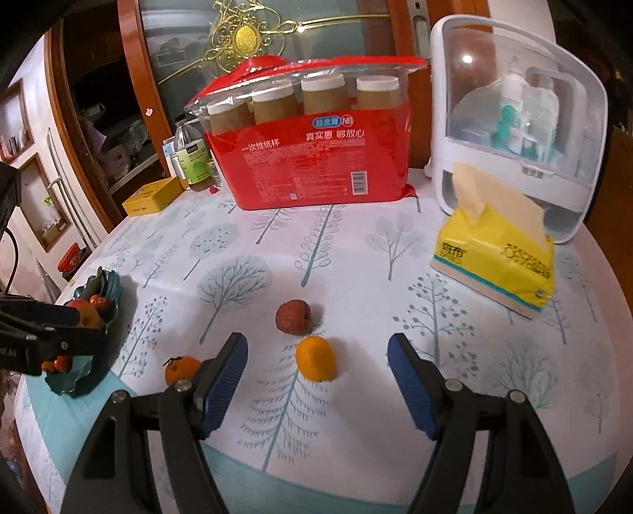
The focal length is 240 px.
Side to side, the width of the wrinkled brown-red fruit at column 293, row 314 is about 29 mm.
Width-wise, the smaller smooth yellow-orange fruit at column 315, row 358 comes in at 30 mm.
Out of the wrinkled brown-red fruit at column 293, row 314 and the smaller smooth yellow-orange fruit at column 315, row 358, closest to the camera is the smaller smooth yellow-orange fruit.
